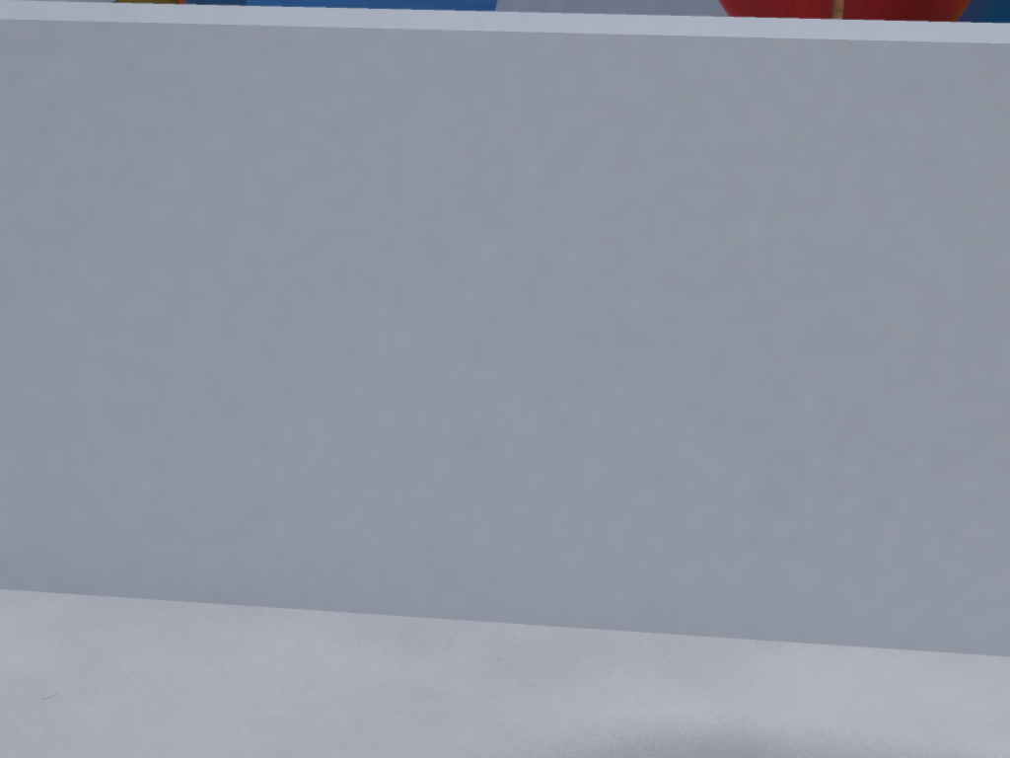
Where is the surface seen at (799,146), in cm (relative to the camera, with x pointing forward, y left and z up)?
(49.5, -5.3, 4.2)

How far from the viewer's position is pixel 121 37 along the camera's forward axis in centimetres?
51.4

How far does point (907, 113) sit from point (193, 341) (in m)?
0.145

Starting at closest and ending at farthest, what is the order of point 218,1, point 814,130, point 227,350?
1. point 814,130
2. point 227,350
3. point 218,1

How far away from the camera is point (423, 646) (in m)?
0.536

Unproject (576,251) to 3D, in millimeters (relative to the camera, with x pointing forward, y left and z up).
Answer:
(511, -13, 24)

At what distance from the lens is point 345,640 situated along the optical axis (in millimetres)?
539

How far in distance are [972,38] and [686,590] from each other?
121 millimetres

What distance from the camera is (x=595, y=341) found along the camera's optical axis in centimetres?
51.8

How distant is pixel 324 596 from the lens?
1.804 ft

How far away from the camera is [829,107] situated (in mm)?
491

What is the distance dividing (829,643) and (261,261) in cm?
13.2

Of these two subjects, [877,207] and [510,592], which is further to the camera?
[510,592]

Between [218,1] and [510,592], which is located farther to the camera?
[218,1]

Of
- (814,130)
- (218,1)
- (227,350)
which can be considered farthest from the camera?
(218,1)

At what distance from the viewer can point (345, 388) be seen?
53.2 cm

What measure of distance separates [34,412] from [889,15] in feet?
0.702

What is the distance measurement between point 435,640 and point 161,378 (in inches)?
2.92

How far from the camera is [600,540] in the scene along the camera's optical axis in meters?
0.533

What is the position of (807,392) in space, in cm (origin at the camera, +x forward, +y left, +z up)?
(51.3, -5.6, -0.2)

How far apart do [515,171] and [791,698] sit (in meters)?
0.110

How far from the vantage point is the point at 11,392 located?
21.52 inches
